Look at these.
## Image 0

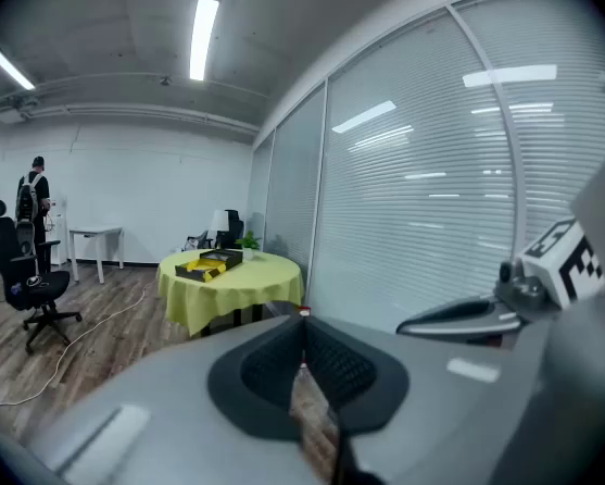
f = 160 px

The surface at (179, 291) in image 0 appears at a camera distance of 0.690 m.
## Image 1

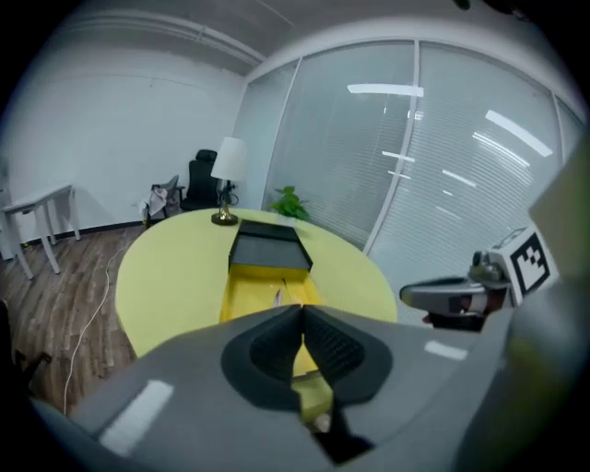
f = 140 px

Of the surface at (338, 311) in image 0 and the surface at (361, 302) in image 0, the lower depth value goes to the surface at (361, 302) in image 0.
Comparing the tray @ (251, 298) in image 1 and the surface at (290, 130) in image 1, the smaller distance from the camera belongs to the tray @ (251, 298) in image 1.
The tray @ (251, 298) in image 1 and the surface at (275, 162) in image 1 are 1.280 m apart.
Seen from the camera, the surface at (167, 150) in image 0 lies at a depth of 2.237 m.
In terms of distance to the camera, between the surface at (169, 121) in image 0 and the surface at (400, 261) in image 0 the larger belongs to the surface at (169, 121) in image 0.
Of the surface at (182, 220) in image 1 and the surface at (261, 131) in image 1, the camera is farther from the surface at (261, 131) in image 1.
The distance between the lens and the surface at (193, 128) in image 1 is 1.440 m.
